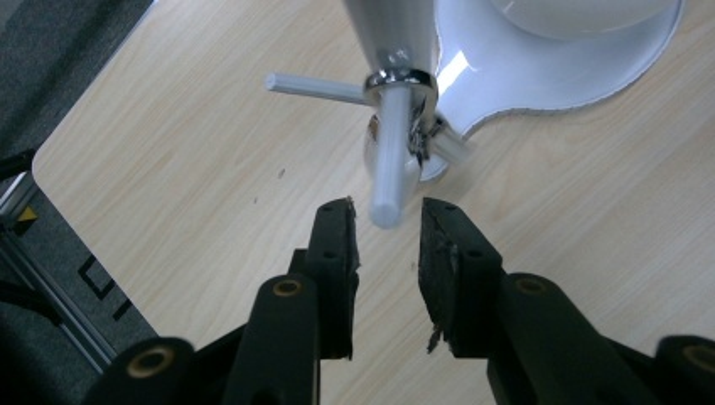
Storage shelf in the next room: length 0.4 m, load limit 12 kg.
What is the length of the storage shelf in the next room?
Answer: 0.4 m
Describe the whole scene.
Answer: A black two-fingered gripper is open over a light wood-grain tabletop. In front of it is an upright stand with pale pegs sticking out and a shiny metal collar, and behind that is a glossy white dish with a rounded white item on it. Dark carpet and part of a metal frame show past the table's edge on the left.
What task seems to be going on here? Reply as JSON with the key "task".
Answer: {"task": "moving an open gripper near a stand with pegs"}
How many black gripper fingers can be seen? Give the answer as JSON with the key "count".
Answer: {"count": 2}
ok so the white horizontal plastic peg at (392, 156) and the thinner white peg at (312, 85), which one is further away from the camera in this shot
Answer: the thinner white peg
